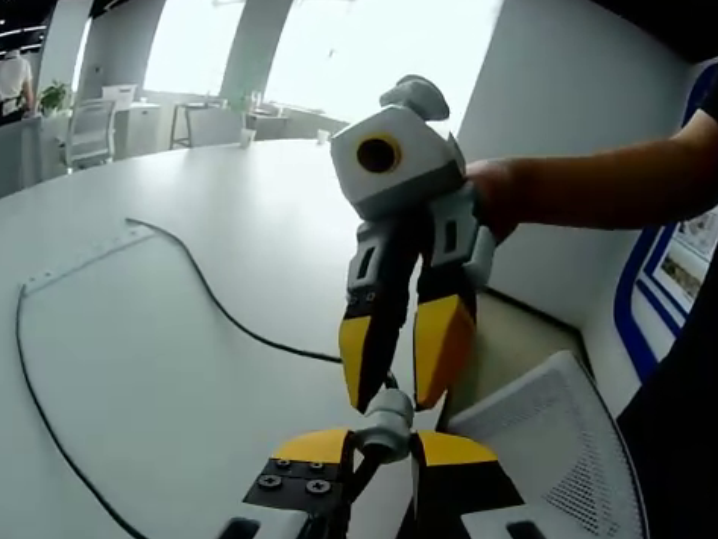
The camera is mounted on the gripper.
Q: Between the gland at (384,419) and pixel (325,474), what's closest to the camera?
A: pixel (325,474)
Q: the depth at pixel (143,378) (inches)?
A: about 11.0 inches
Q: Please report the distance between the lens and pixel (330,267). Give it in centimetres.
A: about 59.4 centimetres
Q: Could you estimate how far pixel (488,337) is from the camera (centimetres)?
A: about 188.4 centimetres
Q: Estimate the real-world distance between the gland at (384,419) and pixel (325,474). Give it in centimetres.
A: about 3.8 centimetres
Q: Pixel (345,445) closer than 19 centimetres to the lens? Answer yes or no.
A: yes
